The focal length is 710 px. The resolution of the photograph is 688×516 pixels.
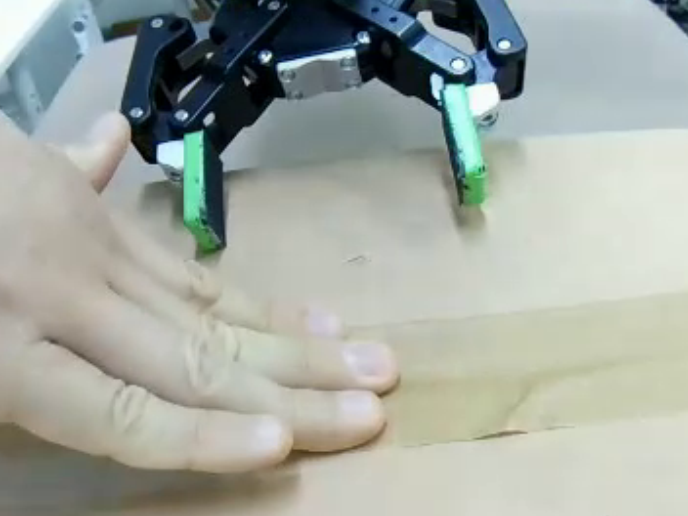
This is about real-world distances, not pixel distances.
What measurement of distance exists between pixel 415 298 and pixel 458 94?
7.3 centimetres

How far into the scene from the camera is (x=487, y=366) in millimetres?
197

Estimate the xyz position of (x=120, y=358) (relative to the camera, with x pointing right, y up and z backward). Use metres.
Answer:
(-0.052, -0.023, -0.159)

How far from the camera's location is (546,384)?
0.596 ft

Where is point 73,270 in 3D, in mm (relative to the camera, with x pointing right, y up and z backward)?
(-62, -2, -155)

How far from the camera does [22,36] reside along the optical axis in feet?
2.663

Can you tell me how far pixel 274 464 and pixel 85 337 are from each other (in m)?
0.061

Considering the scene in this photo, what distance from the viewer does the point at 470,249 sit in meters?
0.236

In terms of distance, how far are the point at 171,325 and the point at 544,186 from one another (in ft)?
0.500

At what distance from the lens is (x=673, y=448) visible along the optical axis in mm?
156

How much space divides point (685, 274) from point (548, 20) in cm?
49.5

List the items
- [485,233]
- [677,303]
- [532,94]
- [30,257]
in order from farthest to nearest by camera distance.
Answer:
[532,94] → [485,233] → [677,303] → [30,257]

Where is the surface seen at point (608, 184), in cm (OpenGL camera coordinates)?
(9.8, 2.9, -25.1)

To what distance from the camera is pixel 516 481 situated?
0.161 m

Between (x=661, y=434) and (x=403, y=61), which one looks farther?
(x=403, y=61)

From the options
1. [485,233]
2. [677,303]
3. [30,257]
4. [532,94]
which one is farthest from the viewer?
[532,94]

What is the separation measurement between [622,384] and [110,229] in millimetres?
138

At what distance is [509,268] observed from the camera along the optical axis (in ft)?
0.738

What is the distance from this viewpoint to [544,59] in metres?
0.564

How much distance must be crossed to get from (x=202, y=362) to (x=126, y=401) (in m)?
0.023

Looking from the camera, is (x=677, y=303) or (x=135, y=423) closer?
(x=135, y=423)

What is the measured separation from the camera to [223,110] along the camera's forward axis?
25.9 centimetres
